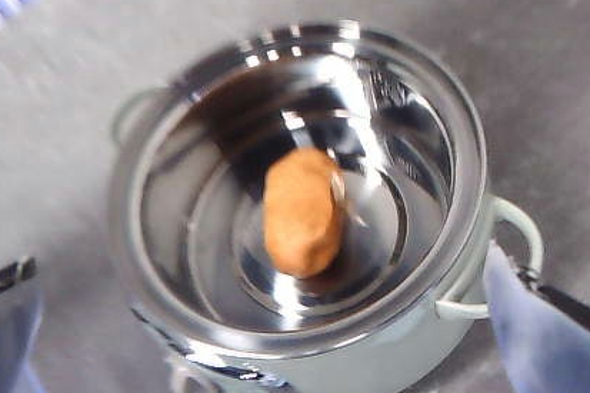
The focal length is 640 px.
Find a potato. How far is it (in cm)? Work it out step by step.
Pixel: (303, 212)
Opposite edges: (262, 212), (347, 212)
Size in pixels = 347 - 262 = 85 px
Physical size ≈ 5.9 cm
Depth = focal length × physical size / size in pixels = 640 × 5.9 / 85 = 44.4 cm
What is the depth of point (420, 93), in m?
0.41
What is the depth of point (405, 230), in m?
0.45
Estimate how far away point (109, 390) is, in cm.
8.1
